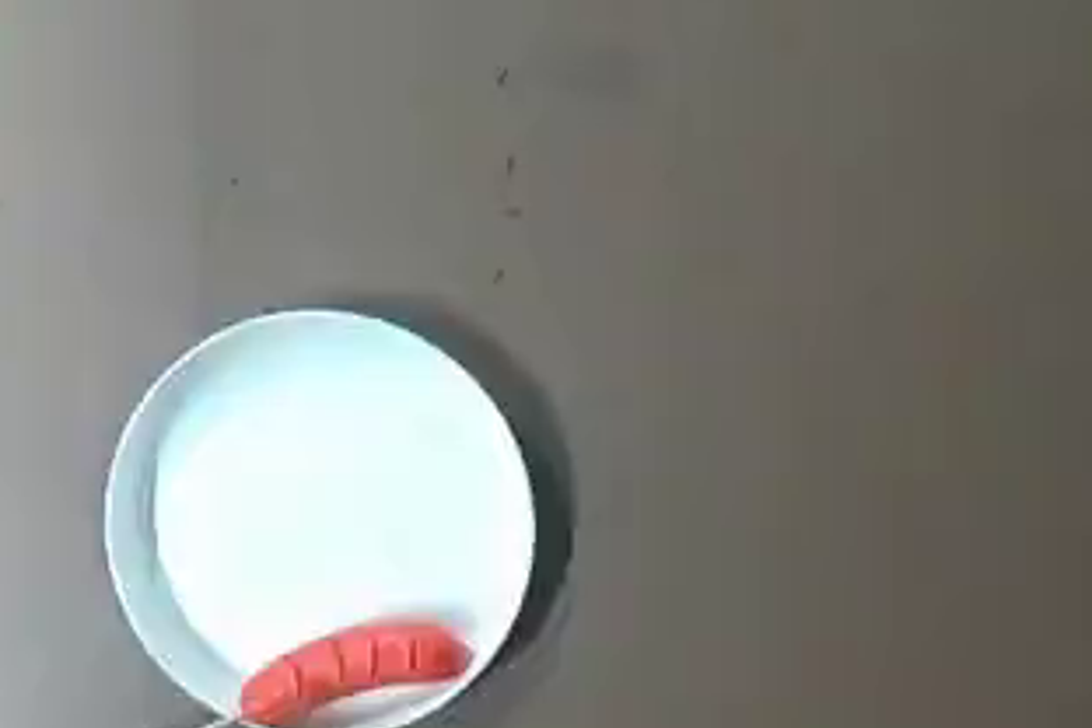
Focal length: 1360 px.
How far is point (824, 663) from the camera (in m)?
0.594
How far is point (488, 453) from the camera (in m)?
0.582
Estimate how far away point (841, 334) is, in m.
0.577
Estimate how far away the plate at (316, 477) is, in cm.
59.2
